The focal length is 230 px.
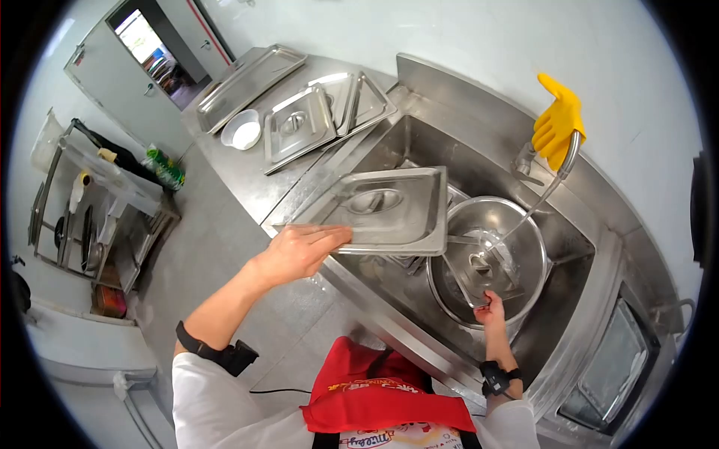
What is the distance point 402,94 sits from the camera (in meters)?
0.754

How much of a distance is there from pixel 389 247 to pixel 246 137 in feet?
2.408

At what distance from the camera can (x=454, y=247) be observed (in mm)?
762

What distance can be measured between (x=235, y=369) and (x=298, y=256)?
210 mm

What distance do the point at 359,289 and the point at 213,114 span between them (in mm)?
1198

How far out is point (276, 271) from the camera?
27.0cm

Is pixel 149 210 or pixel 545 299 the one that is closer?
pixel 545 299

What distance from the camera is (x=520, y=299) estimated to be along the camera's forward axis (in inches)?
24.18

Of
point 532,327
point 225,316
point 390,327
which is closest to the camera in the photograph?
point 225,316

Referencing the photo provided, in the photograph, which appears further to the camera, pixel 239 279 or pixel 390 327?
pixel 390 327

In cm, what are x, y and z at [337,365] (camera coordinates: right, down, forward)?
(-5.8, 43.0, 53.5)

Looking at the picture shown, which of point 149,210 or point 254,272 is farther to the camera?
point 149,210

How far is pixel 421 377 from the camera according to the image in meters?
0.447

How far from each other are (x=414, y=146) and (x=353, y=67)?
15.70 inches

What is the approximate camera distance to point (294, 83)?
90.1 centimetres

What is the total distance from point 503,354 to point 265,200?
746 mm

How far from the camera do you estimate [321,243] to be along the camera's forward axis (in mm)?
276

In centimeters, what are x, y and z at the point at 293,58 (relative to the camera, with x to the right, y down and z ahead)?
(-35.9, -84.8, 103.7)

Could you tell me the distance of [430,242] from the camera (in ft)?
0.826

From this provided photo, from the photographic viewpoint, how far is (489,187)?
72.3cm

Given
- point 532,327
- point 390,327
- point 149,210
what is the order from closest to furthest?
1. point 390,327
2. point 532,327
3. point 149,210

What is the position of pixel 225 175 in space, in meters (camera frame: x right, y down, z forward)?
(-0.497, -0.137, 0.757)

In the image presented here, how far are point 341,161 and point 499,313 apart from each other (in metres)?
0.607
